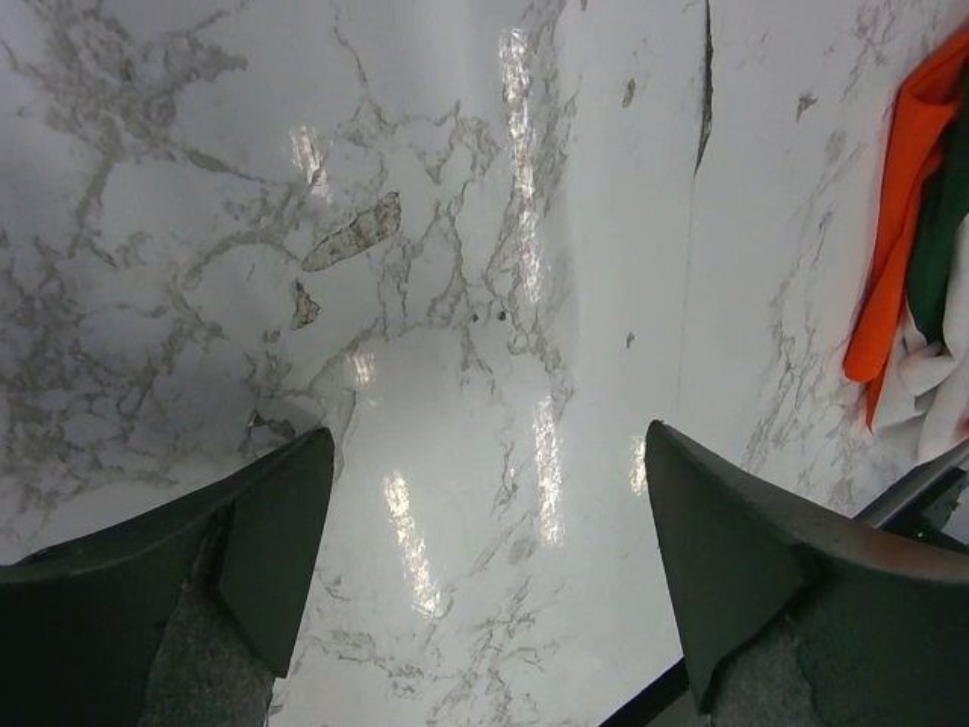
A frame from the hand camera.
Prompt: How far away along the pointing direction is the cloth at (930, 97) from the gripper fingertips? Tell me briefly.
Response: 0.151 m.

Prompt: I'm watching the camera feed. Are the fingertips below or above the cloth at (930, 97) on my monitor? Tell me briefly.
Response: In the photo, the fingertips are below the cloth at (930, 97).

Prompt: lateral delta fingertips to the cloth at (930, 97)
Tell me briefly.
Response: 0.177 m right, roughly.

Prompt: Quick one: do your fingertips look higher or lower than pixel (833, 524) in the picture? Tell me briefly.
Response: The fingertips are higher in the picture.

